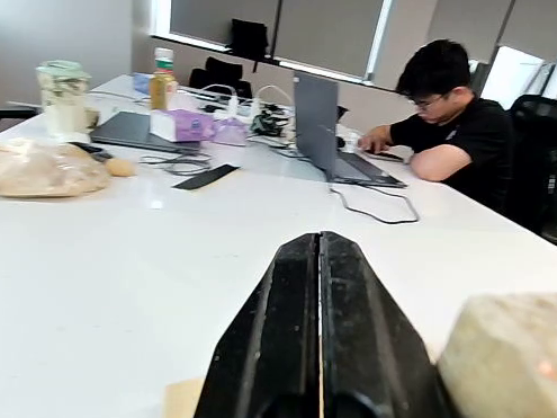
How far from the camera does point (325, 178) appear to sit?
2.892 feet

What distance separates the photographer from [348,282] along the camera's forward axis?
0.070 m

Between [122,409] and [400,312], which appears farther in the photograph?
[122,409]

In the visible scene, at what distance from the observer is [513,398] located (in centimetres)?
4.7

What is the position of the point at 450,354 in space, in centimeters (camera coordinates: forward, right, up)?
(6.0, 3.2, -2.7)

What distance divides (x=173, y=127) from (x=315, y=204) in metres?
0.406

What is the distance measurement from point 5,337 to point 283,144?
0.940 metres

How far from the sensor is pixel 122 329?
0.321 m

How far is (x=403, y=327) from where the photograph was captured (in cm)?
6.4

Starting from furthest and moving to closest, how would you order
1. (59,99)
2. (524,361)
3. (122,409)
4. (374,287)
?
(59,99), (122,409), (374,287), (524,361)

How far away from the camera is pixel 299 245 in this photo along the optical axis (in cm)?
8.6

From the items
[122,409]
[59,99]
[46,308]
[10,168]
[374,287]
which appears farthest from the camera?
[59,99]

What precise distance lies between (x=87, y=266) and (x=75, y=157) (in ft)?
0.903

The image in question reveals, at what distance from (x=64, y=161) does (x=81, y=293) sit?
299 mm

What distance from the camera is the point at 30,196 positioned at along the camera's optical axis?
0.522 metres

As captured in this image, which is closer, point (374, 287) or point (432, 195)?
point (374, 287)

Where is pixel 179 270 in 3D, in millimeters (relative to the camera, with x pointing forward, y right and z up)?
(416, -117, -74)

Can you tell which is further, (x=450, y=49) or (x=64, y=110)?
(x=450, y=49)

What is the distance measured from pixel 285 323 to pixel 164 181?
0.641 metres

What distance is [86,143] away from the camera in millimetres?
758

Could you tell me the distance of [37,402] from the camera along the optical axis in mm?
250

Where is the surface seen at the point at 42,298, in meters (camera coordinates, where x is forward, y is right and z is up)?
(0.343, -0.222, -0.084)

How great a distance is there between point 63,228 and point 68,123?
405 mm
